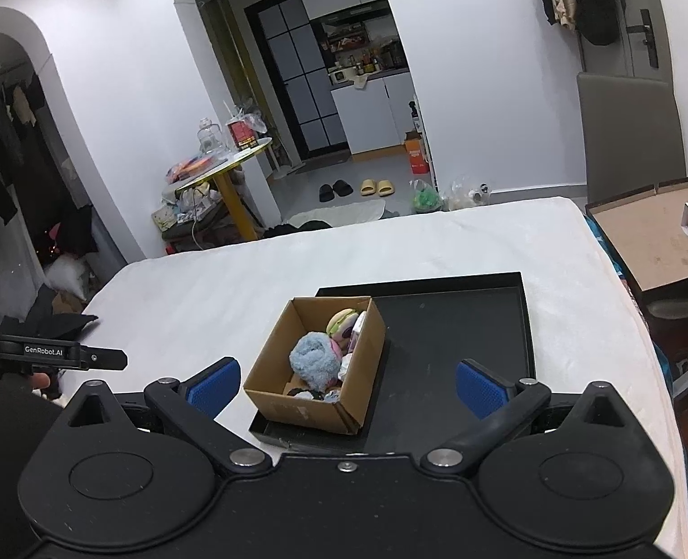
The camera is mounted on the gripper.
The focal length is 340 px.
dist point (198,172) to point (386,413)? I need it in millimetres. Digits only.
1233

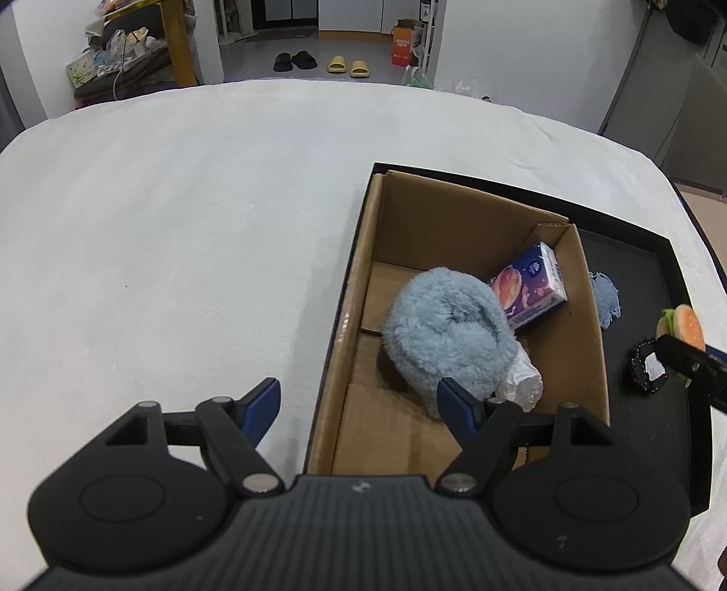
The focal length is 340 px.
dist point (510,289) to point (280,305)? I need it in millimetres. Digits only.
182

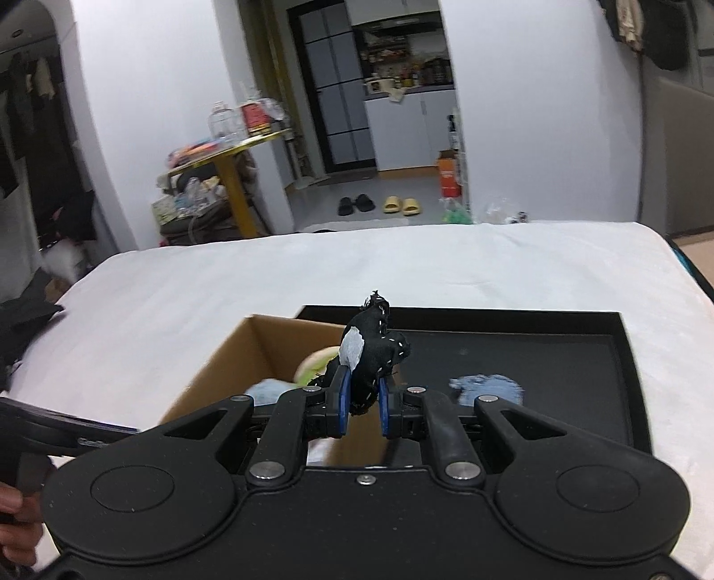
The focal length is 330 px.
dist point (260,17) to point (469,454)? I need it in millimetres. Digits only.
3746

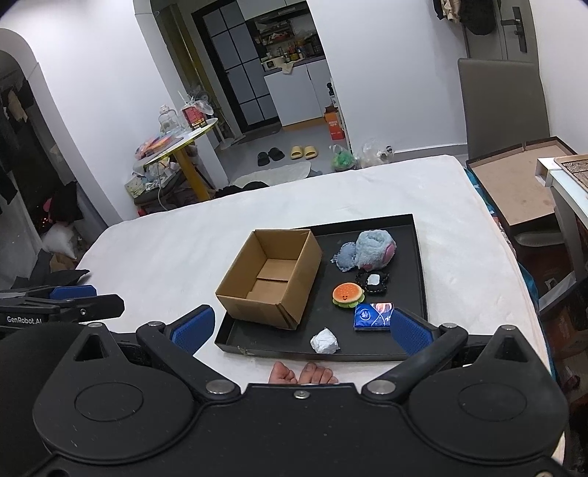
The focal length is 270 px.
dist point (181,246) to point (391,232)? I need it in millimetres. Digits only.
699

